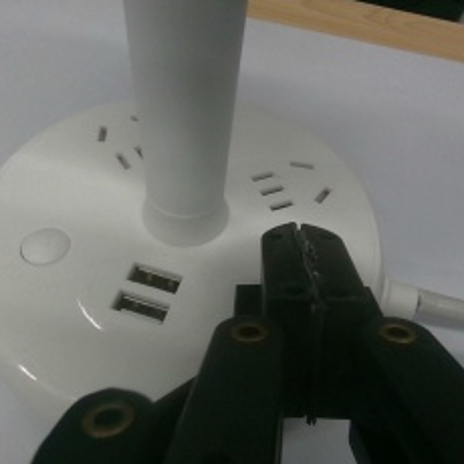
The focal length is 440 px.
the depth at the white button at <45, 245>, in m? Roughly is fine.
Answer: 0.12 m
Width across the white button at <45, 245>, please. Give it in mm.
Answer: 12 mm
